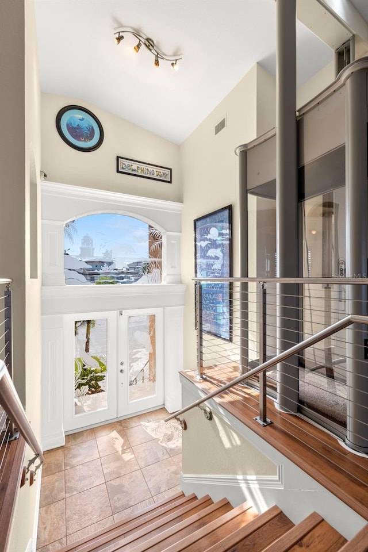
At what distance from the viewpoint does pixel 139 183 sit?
430 cm

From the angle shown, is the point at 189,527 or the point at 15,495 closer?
the point at 15,495

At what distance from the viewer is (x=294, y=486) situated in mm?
1407

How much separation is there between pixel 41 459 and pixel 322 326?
213cm

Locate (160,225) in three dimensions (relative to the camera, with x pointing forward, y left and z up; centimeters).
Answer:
(446, 40, 85)

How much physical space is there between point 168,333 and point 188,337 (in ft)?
1.17

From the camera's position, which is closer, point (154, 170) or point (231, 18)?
point (231, 18)

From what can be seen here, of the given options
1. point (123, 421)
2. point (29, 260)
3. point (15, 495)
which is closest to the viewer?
point (15, 495)

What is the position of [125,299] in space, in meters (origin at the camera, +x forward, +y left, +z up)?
(4.17, 0.93, -0.38)

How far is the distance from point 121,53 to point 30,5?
972 millimetres

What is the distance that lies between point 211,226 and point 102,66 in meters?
2.33

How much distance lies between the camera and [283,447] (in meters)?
1.46

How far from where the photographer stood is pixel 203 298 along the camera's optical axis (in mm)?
3918

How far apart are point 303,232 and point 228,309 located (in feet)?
5.31

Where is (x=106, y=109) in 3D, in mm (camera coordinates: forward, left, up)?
(3977, 1170, 2500)

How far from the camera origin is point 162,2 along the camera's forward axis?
7.56 ft

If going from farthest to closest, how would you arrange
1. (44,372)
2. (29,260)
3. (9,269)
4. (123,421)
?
(123,421) > (44,372) > (29,260) > (9,269)

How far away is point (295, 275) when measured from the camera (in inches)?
74.2

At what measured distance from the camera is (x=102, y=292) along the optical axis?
399 cm

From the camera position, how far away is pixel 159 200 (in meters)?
4.34

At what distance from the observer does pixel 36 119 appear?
9.12 feet

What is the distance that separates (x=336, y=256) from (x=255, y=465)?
1.50 meters

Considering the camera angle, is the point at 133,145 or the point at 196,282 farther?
the point at 133,145
